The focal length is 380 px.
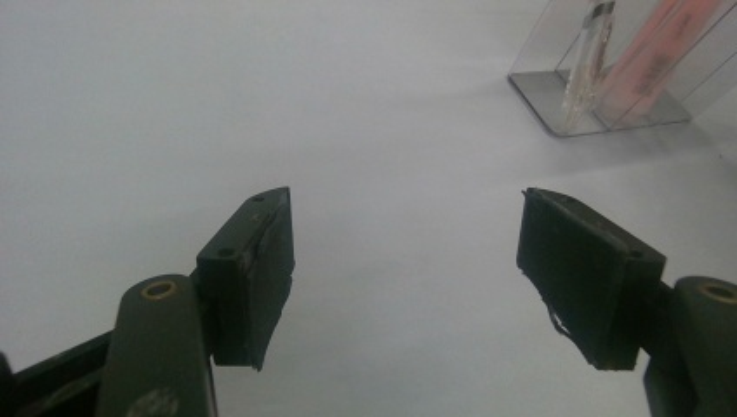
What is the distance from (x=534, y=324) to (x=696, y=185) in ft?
0.513

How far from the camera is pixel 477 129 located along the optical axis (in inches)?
8.34

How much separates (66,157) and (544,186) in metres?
0.220

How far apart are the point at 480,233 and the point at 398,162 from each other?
52 mm

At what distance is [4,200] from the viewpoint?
139 millimetres

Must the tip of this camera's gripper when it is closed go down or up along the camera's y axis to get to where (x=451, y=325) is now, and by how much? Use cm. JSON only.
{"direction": "down", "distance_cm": 4.3}

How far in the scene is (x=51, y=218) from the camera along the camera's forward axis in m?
0.139

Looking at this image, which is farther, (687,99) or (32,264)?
(687,99)

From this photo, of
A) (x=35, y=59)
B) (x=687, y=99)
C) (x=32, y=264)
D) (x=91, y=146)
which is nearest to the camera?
(x=32, y=264)

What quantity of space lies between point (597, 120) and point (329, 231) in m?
0.170

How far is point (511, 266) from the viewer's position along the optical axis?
16.4 cm

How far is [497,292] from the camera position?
0.155 meters

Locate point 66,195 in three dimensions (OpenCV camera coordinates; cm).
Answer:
(-11.7, -0.5, 14.5)

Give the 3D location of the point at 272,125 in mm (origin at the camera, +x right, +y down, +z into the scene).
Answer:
(-47, -41, 185)

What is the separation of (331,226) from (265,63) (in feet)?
0.365

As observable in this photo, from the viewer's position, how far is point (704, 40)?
7.15 inches

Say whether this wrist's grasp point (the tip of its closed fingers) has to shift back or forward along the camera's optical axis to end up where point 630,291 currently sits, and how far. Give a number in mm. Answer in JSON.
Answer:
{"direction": "back", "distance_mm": 43}

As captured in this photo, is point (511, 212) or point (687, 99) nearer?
point (511, 212)

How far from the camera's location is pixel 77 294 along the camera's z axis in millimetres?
126

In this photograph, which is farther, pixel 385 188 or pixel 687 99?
pixel 687 99

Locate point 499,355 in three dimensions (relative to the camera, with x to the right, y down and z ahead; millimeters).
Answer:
(49, 55, 140)

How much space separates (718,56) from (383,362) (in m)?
0.234

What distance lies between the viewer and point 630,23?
0.587 feet

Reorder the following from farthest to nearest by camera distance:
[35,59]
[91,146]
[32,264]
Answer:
[35,59], [91,146], [32,264]

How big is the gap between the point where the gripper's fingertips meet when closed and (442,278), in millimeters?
54

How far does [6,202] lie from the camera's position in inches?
5.47

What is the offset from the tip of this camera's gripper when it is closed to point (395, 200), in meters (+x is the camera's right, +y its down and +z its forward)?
(0.002, -0.006, 0.061)
